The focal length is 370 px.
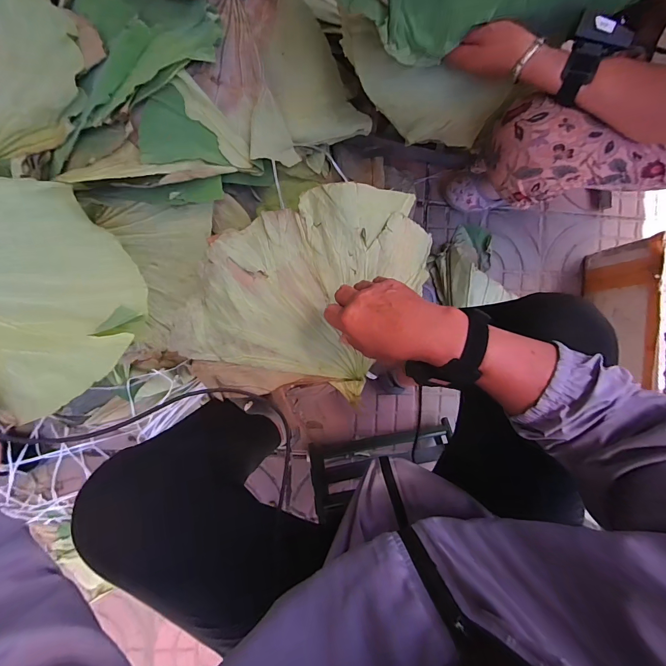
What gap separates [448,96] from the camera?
602mm

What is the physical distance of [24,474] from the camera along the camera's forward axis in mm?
850

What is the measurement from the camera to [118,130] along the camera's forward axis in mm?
686

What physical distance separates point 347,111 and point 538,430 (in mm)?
678

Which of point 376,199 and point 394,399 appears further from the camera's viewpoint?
point 394,399

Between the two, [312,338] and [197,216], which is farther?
[197,216]

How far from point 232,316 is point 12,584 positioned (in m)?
0.372

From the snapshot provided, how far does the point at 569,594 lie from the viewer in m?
0.251

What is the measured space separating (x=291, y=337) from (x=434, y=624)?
0.414 metres

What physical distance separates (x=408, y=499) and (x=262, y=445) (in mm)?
302

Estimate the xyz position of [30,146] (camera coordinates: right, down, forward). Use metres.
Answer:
(-0.581, -0.358, 0.727)

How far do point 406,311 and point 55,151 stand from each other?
2.510ft

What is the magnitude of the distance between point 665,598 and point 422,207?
2.808 feet

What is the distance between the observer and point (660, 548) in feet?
0.794

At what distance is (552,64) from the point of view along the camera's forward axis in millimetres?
480

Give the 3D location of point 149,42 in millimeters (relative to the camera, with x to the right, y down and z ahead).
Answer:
(-314, -496, 647)

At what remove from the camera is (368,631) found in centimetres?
24.9

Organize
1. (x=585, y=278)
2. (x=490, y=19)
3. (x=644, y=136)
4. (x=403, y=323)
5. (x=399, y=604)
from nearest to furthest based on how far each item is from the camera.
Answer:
(x=399, y=604) → (x=403, y=323) → (x=490, y=19) → (x=644, y=136) → (x=585, y=278)

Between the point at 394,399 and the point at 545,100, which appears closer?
the point at 545,100

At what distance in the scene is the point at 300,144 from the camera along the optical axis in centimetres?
73.6

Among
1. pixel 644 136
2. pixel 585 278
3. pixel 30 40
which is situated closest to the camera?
pixel 644 136

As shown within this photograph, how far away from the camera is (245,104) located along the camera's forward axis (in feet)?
2.283

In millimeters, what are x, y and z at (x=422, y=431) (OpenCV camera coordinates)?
(229, 252, 949)
